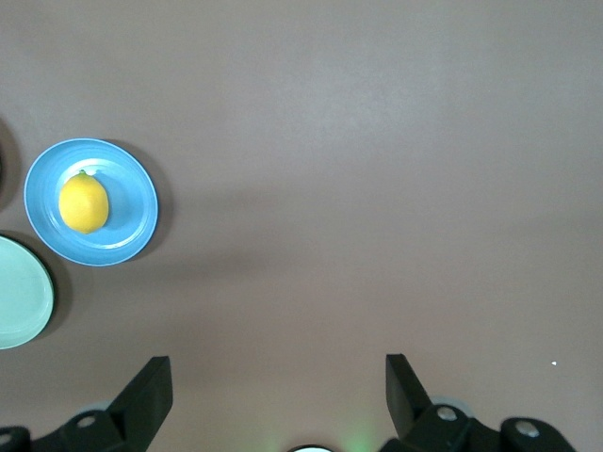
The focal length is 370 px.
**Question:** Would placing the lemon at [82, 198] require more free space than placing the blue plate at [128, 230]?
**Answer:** No

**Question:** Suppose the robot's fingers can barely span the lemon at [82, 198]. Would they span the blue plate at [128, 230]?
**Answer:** No

